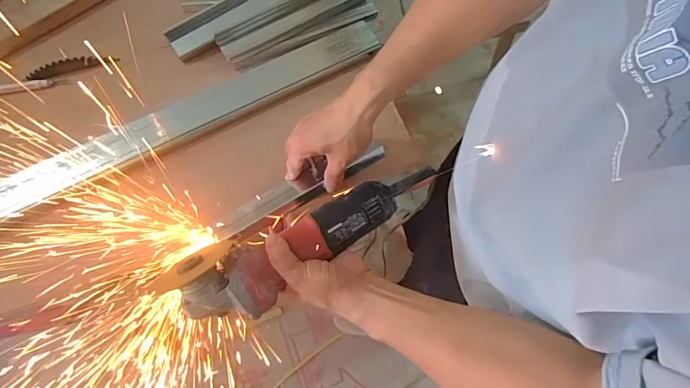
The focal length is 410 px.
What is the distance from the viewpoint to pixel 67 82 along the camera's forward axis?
547mm

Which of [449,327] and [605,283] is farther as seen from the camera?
[449,327]

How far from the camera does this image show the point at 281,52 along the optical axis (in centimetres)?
58.2

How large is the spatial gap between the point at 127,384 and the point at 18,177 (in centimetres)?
41.0

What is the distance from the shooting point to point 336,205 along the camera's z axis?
479 mm

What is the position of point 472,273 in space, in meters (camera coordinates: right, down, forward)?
(0.143, 0.088, 0.467)

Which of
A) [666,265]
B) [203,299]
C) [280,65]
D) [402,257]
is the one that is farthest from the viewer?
[402,257]

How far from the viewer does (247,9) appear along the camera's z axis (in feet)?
1.922

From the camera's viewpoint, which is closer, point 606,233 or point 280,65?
point 606,233

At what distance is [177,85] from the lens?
1.845 feet

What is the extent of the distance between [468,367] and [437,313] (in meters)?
0.058

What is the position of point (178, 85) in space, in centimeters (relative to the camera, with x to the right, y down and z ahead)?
(-23.5, -15.3, 56.3)

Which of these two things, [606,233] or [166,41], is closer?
[606,233]

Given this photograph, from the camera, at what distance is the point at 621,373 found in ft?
0.828

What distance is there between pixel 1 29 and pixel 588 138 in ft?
2.298

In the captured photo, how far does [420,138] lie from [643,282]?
1223mm

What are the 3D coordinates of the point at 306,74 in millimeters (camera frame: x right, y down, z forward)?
(-55, -170, 570)

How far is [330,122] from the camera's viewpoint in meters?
0.438

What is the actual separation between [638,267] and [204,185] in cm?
44.9

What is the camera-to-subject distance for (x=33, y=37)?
53.9cm

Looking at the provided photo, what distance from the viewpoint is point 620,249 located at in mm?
219

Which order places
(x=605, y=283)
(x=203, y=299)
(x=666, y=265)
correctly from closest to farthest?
(x=666, y=265), (x=605, y=283), (x=203, y=299)

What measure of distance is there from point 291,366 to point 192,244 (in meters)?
0.794
